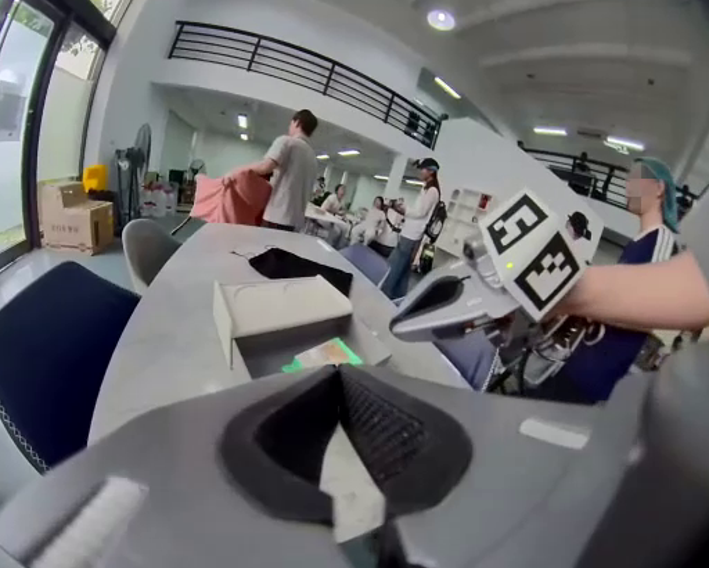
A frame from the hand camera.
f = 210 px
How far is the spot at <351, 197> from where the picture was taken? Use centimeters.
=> About 575.3 cm.
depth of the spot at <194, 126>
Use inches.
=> About 135.8 in.
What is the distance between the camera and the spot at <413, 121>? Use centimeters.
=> About 395.1 cm.
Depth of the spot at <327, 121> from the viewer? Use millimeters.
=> About 3111 mm.
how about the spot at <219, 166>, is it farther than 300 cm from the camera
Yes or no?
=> Yes.
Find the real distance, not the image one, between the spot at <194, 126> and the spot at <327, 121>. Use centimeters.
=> About 363.6 cm.
